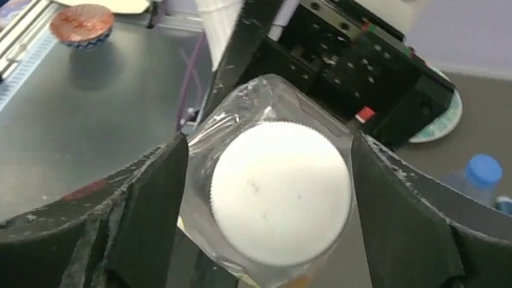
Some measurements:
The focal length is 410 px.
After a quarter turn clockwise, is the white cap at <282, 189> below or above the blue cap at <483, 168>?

Above.

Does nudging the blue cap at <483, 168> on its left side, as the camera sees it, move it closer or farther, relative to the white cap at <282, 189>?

Farther.

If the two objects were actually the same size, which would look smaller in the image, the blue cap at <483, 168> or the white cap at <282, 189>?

The blue cap.

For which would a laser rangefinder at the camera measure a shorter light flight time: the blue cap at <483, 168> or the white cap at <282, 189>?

The white cap.

